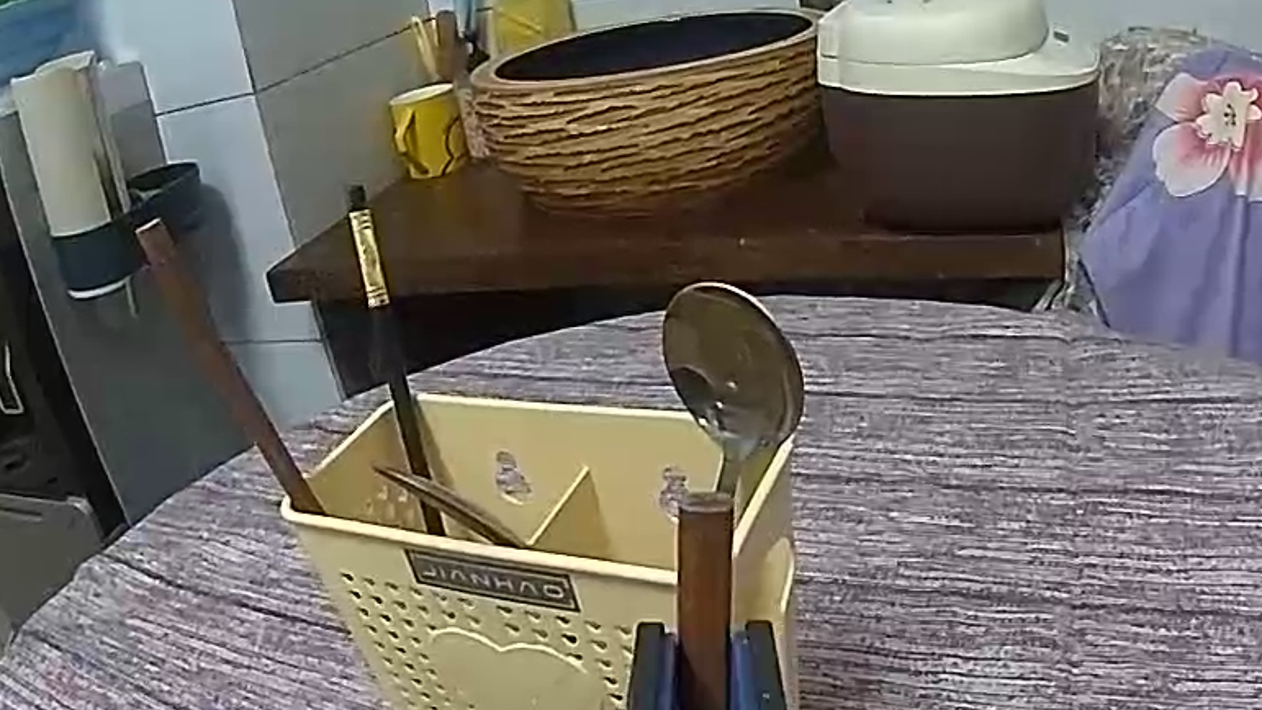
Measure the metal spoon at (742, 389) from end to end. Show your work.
Actual span ≈ 4.8 cm
Edges: (698, 283), (768, 450)
Apparent span = √((768 - 698)² + (450 - 283)²) = 181 px
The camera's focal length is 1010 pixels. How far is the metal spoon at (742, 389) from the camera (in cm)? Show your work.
Depth = focal length × actual span / apparent span = 1010 × 4.8 / 181 = 26.8 cm
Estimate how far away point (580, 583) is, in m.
0.247
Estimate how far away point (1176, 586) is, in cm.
40.7
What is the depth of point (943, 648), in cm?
40.4
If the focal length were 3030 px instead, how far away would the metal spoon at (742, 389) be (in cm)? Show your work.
Depth = focal length × actual span / apparent span = 3030 × 4.8 / 181 = 80.4 cm
